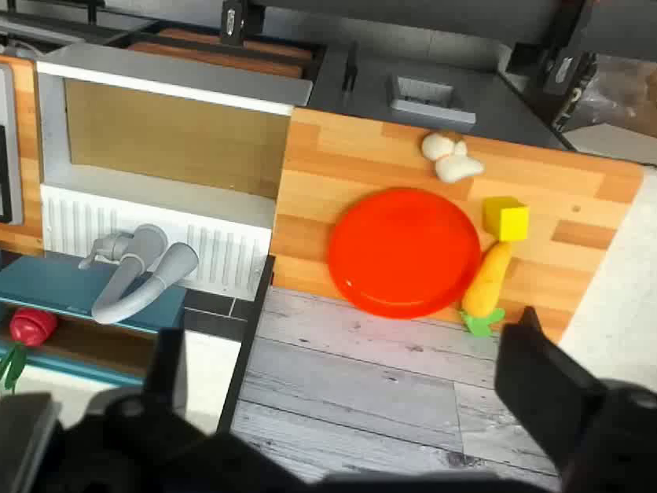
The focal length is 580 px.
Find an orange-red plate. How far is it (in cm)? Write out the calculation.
Pixel: (402, 250)
Edge pixels: (328, 253), (479, 253)
Apparent size = 479 − 328 = 151 px
Physical size ≈ 18.5 cm
Distance = focal length × physical size / apparent size = 580 × 18.5 / 151 = 71.1 cm
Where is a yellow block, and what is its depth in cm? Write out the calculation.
Pixel: (504, 211)
Edge pixels: (505, 196), (505, 240)
Apparent size = 240 − 196 = 44 px
Physical size ≈ 5.1 cm
Distance = focal length × physical size / apparent size = 580 × 5.1 / 44 = 67.2 cm
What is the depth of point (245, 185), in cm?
82.5
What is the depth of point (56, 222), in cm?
83.2
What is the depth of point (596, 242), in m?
0.684
